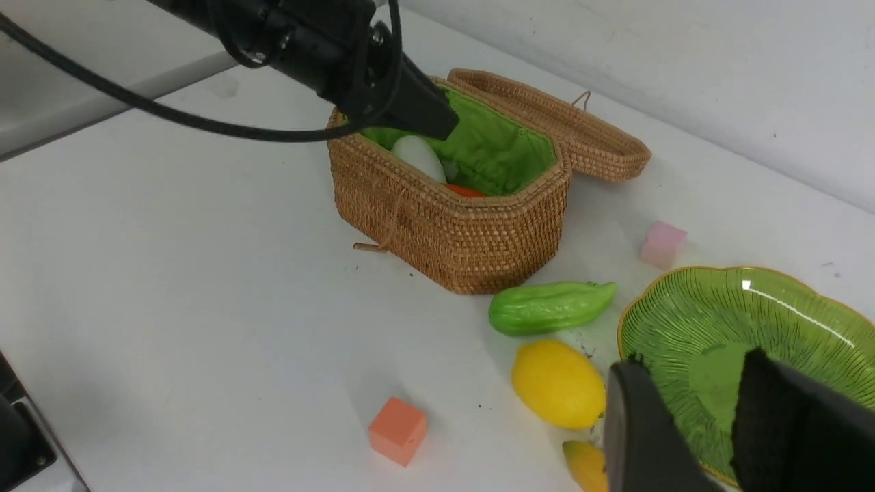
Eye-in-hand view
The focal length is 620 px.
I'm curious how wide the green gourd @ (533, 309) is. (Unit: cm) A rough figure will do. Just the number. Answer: 5
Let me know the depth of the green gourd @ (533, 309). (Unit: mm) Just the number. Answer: 599
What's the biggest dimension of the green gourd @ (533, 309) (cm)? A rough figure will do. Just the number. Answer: 12
